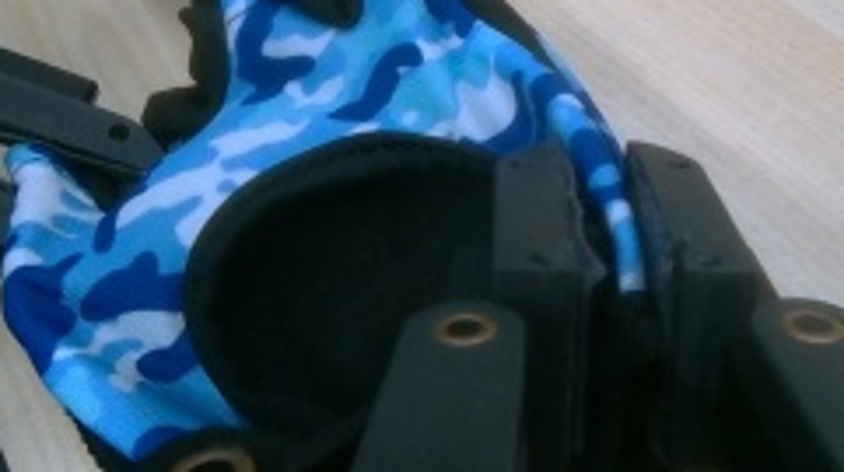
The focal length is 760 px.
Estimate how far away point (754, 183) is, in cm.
15.5
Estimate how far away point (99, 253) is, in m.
0.088
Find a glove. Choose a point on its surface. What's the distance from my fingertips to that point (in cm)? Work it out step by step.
Where the fingertips would meet: at (580, 198), depth ≈ 11.2 cm
Glove: at (379, 57), depth ≈ 10.4 cm
Forward = object depth - fingertip depth = 10.4 - 11.2 = -0.8 cm
Right of the fingertips ≈ -2.8 cm
Down from the fingertips ≈ -2.0 cm
Total distance = √(forward² + right² + down²) = √((-0.8)² + (-2.8)² + (-2.0)²) = 3.5 cm
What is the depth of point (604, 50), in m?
0.177
